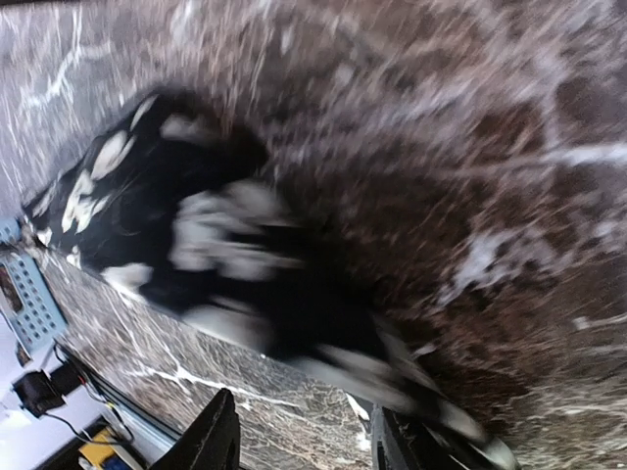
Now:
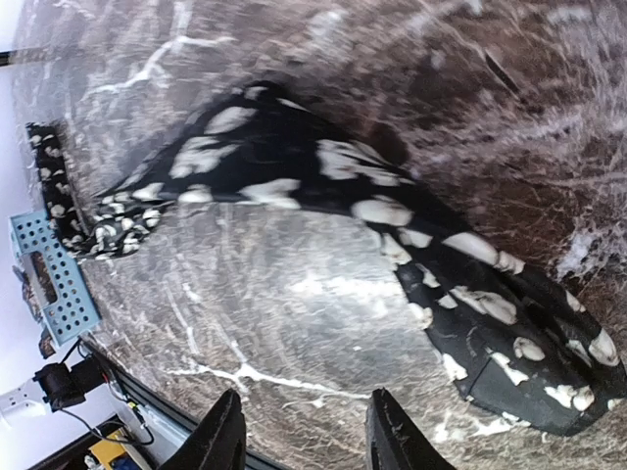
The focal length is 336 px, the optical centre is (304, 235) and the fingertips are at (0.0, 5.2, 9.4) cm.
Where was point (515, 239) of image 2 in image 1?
[398, 245]
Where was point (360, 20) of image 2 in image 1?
[211, 8]
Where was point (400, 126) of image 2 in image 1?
[256, 122]
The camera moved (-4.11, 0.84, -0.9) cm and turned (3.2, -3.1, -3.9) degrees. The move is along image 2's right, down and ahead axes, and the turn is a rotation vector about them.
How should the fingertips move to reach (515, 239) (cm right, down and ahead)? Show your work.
Match in image 1: (398, 245)
Lens distortion: too large to triangulate
Depth ≈ 9.9 cm
Right of the camera ≈ 7.2 cm
Down from the camera ≈ 0.1 cm
Offset = (right, down, depth) − fingertips = (7.2, 0.1, 9.9) − (0.0, 5.2, 9.4) = (7.2, -5.1, 0.5) cm
Between the fingers? no
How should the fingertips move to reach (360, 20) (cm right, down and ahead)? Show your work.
Match in image 1: (211, 8)
Lens distortion: too large to triangulate
Depth ≈ 10.5 cm
Right of the camera ≈ 2.0 cm
Down from the camera ≈ -7.9 cm
Offset = (right, down, depth) − fingertips = (2.0, -7.9, 10.5) − (0.0, 5.2, 9.4) = (2.0, -13.1, 1.1) cm
Between the fingers? no
